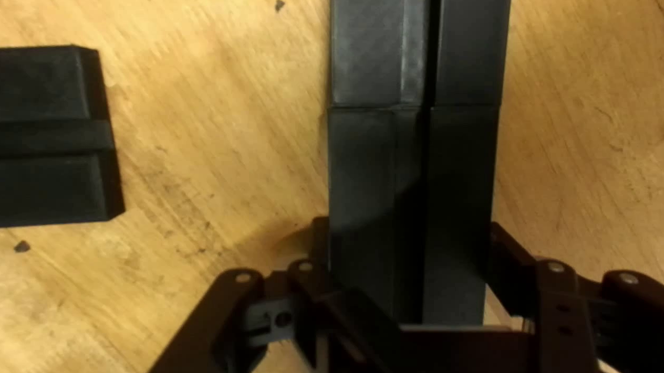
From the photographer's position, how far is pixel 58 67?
0.134 metres

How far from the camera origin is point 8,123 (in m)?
0.136

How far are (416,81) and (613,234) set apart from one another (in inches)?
4.56

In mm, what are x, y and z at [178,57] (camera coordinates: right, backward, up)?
(-59, -148, 49)

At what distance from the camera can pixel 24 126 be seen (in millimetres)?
142

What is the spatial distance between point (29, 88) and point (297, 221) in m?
0.107

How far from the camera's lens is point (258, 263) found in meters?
0.167

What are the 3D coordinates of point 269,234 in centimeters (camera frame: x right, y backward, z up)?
(-2.7, -16.5, -2.1)

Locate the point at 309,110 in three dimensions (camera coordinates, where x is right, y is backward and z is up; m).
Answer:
(-0.009, -0.155, 0.030)

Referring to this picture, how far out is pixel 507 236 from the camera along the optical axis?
0.473ft

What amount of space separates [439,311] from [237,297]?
0.296 ft

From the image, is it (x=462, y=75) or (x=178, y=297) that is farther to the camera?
(x=178, y=297)

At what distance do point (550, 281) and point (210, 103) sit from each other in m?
0.133

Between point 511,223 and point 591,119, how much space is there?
0.054m

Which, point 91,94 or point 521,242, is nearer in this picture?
point 91,94

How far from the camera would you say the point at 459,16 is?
0.460ft

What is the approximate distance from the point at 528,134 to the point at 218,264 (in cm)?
14.3

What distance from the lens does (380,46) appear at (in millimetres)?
143

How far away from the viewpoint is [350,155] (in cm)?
14.2

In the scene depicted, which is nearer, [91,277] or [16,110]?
[16,110]

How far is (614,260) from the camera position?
176mm
